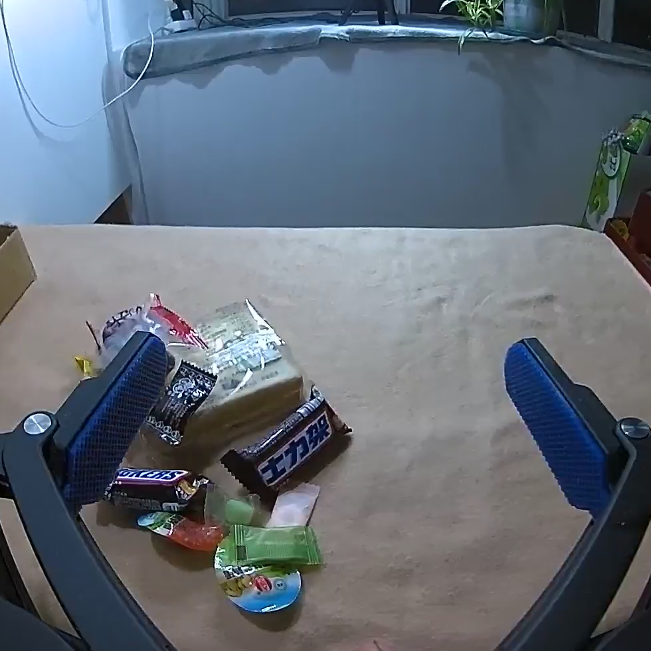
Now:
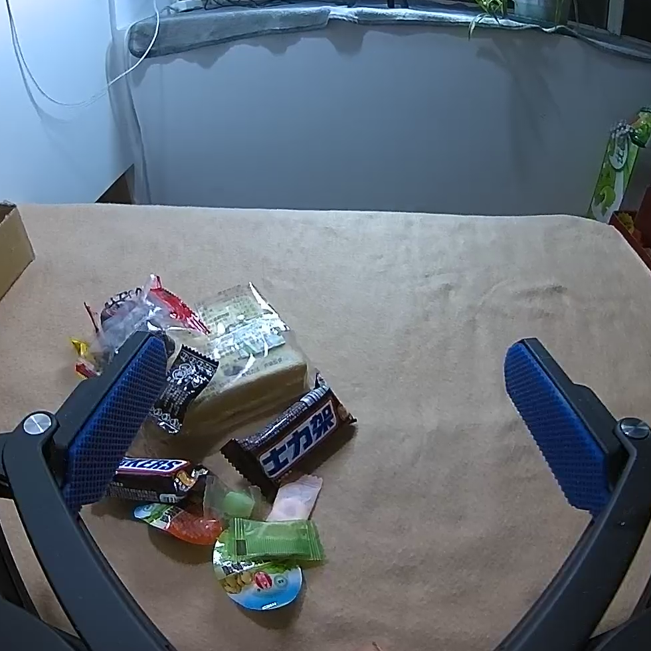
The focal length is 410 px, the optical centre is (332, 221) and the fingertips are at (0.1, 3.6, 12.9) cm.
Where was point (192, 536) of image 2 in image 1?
[194, 542]
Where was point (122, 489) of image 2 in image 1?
[126, 498]
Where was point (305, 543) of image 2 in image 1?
[303, 548]
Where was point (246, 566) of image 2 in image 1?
[246, 571]
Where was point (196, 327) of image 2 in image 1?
[195, 343]
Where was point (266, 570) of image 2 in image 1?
[265, 574]
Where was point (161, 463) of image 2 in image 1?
[163, 473]
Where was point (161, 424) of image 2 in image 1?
[162, 436]
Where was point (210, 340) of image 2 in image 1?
[208, 355]
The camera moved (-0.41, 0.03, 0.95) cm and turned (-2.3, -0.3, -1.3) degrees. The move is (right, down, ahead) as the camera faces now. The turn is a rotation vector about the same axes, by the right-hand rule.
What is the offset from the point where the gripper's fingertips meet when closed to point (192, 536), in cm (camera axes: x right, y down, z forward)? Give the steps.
In image 1: (194, 542)
Lens distortion: too large to triangulate
Depth by eye: about 15.0 cm
Right of the camera: about -7.0 cm
Down from the camera: about 15.7 cm
Offset = (right, down, depth) - fingertips = (-7.0, 15.7, 15.0) - (0.1, 3.6, 12.9) = (-7.1, 12.1, 2.1) cm
Between the fingers? no
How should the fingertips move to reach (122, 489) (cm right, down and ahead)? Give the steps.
In image 1: (126, 498)
Lens distortion: too large to triangulate
Depth by eye: about 15.9 cm
Right of the camera: about -11.0 cm
Down from the camera: about 14.0 cm
Offset = (right, down, depth) - fingertips = (-11.0, 14.0, 15.9) - (0.1, 3.6, 12.9) = (-11.1, 10.4, 3.0) cm
Between the fingers? no
